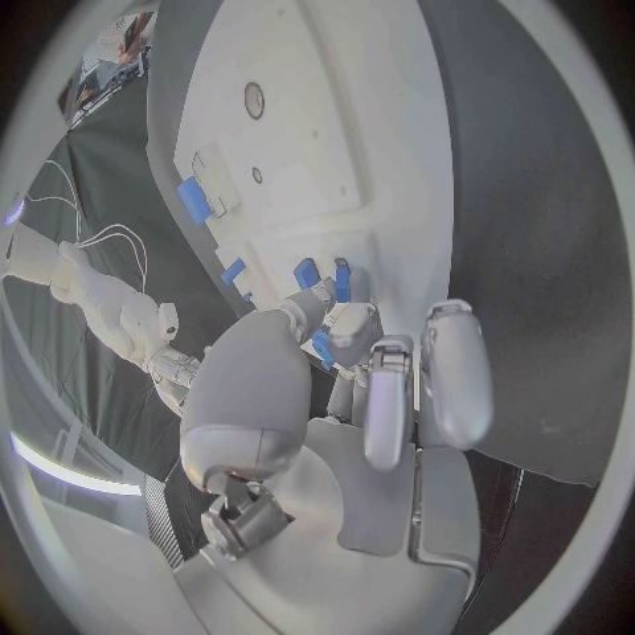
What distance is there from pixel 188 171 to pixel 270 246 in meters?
0.205

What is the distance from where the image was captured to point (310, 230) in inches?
5.62

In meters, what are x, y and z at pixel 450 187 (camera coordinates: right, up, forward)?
(0.062, 0.051, 0.063)

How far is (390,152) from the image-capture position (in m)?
0.071

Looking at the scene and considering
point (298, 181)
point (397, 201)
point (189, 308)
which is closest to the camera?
point (397, 201)

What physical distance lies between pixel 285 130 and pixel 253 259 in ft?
0.550

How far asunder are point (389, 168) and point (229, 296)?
0.653 metres

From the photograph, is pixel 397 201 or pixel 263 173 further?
pixel 263 173

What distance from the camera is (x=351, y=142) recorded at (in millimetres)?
76

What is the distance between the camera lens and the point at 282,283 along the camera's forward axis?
0.794ft

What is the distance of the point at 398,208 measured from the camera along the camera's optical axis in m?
0.088

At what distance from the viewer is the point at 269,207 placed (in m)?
0.146

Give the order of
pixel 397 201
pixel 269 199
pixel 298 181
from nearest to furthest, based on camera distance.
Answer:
pixel 397 201 < pixel 298 181 < pixel 269 199

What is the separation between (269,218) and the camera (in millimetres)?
157

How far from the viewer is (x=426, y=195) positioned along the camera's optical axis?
73 mm

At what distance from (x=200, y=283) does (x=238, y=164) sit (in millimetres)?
1104

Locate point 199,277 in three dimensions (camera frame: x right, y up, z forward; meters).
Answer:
(-0.763, 0.216, 0.963)

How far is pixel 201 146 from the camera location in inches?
6.03

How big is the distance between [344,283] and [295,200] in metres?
0.062

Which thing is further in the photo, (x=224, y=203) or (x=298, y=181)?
(x=224, y=203)

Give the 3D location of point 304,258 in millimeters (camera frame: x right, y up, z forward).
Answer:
(-14, 46, 162)

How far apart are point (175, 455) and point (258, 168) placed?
154.7cm

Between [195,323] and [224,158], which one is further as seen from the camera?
[195,323]
